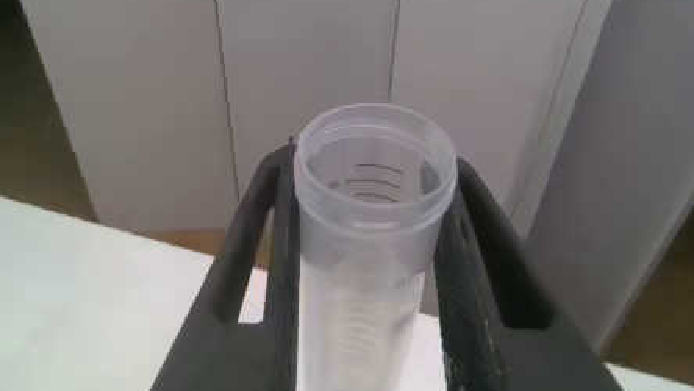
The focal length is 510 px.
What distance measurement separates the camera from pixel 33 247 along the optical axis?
43.2cm

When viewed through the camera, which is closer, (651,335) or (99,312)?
(99,312)

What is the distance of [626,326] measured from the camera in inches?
49.34

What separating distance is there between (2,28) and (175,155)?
207.8 cm

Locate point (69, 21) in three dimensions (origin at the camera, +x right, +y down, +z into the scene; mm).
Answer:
(-598, -376, 1052)

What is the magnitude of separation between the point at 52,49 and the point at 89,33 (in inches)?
3.83

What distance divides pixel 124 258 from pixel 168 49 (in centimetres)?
82.1

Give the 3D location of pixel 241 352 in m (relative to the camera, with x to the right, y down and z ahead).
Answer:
(-0.015, 0.023, 0.073)

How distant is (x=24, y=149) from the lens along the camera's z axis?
1.829 meters

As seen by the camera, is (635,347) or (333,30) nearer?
(333,30)

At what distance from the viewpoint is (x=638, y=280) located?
0.996 m

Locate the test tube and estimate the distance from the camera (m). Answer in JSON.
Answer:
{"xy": [372, 261], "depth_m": 0.109}

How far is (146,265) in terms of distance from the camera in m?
0.422

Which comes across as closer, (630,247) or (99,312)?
(99,312)

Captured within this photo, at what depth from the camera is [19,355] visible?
1.163 feet

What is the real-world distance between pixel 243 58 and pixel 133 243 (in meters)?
0.776

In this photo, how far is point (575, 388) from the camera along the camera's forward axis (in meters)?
0.070

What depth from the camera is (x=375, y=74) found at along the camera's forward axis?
1.083m
